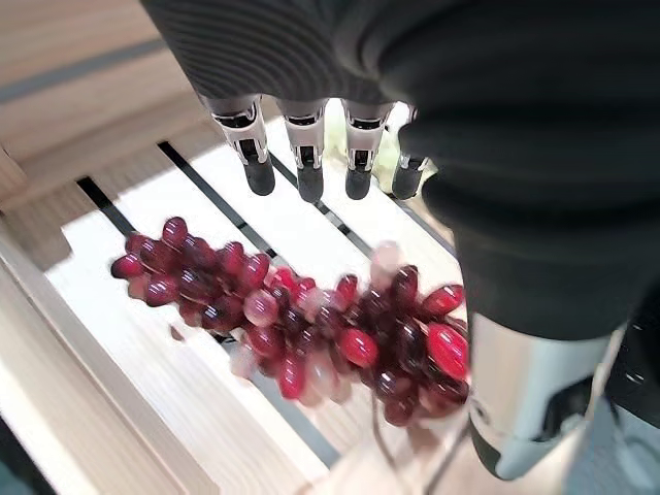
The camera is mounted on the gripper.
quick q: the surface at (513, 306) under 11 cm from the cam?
Yes
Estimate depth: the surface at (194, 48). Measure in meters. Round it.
Looks like 0.07 m.
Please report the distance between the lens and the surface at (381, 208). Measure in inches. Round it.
It's roughly 13 in from the lens.
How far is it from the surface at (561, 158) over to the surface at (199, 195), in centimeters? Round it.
Straight line: 30 cm.
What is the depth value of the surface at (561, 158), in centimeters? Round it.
5 cm.
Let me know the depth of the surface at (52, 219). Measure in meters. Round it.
Roughly 0.26 m.
